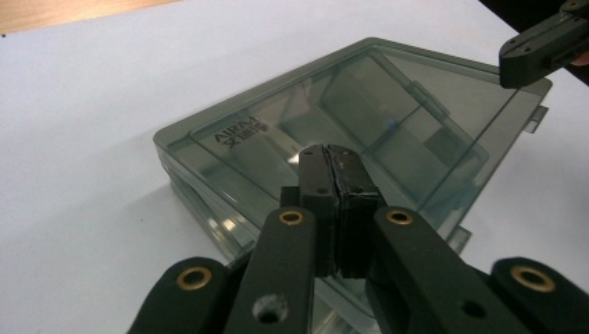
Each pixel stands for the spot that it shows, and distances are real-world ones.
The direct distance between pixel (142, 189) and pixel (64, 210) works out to 4.0 centimetres.
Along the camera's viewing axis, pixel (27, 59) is 20.1 centimetres out.
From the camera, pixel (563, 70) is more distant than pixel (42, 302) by 29.8 centimetres.
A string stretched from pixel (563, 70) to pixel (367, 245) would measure 54.5 centimetres.
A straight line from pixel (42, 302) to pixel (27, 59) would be 16.1 centimetres long.
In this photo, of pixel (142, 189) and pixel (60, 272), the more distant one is pixel (142, 189).
